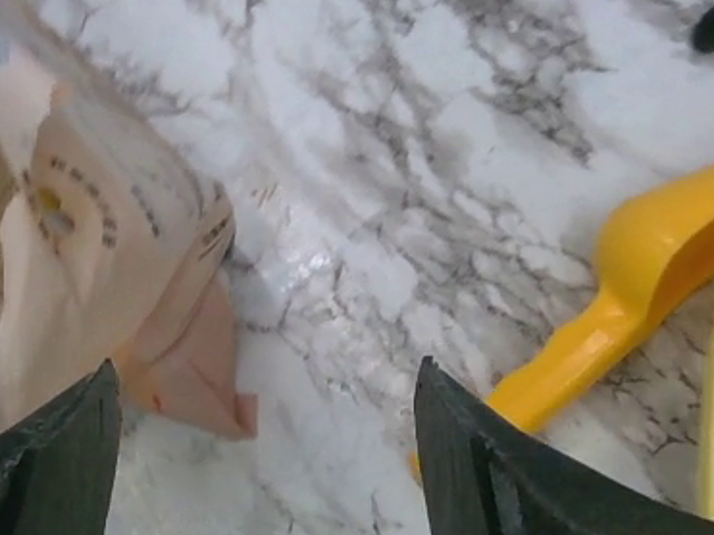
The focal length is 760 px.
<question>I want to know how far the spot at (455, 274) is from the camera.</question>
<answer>Roughly 37.4 centimetres</answer>
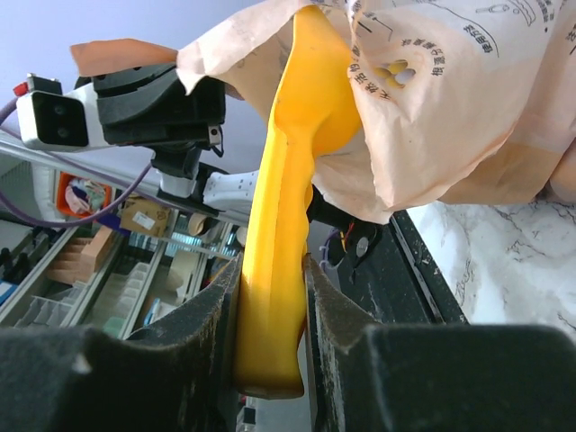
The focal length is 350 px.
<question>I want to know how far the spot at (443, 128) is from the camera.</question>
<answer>Roughly 15.5 centimetres</answer>
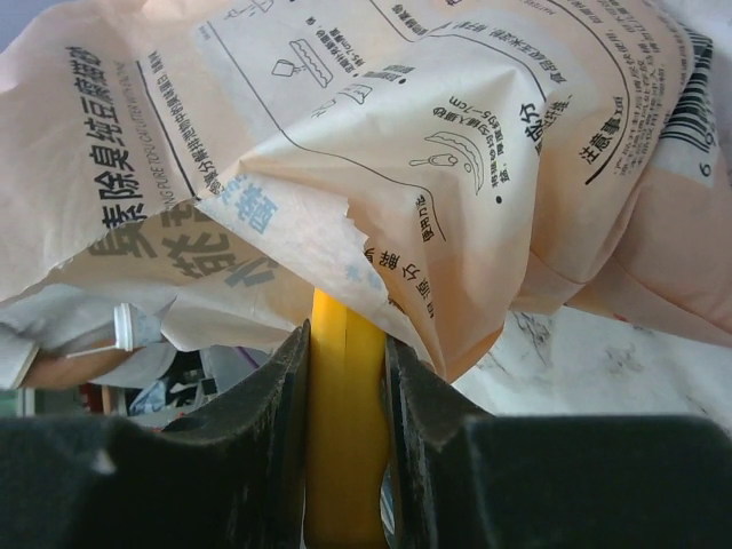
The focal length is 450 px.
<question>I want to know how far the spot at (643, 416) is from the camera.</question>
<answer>Roughly 3.4 centimetres</answer>
